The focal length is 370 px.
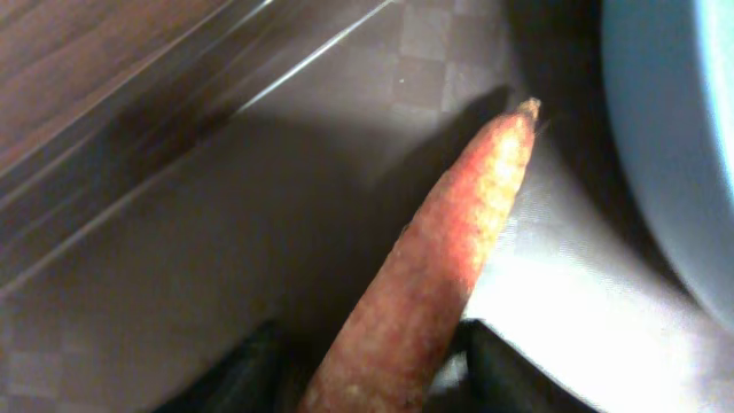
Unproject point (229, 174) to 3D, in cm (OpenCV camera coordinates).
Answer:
(-3.5, -0.8, 9.3)

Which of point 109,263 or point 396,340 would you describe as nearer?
point 396,340

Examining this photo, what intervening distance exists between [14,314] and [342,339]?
0.085 m

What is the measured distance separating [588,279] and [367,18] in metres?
0.091

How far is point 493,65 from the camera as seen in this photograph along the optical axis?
9.6cm

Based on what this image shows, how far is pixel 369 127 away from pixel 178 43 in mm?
52

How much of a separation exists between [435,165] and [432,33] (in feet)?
0.110

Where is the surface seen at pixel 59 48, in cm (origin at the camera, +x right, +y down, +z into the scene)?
(-7.8, -4.0, 9.2)

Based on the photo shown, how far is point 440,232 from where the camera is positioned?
0.075 metres

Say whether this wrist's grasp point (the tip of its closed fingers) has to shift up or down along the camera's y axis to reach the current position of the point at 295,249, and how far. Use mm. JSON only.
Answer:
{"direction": "up", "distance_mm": 23}

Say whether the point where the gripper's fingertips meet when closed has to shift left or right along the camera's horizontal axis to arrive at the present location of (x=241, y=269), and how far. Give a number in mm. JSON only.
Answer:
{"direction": "left", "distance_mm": 32}

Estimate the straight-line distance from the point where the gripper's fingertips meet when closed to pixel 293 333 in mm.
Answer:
19

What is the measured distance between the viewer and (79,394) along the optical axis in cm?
9.5

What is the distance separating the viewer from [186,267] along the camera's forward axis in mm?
94

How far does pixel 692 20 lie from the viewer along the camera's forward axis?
5.0 cm

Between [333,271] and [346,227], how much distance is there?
0.47 inches

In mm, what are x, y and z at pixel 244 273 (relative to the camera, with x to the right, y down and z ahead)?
(-32, 17, 95)

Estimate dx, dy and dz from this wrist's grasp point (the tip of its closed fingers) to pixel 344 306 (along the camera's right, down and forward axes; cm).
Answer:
(-0.6, -0.8, 0.2)

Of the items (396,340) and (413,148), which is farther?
(413,148)

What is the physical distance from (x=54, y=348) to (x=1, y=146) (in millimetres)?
52

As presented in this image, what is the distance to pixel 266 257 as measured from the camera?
0.096 m

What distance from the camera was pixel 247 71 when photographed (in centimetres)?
9.2

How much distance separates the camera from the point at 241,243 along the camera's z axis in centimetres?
9.5

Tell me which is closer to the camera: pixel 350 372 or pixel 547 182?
pixel 350 372

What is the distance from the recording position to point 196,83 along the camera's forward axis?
9.1 cm
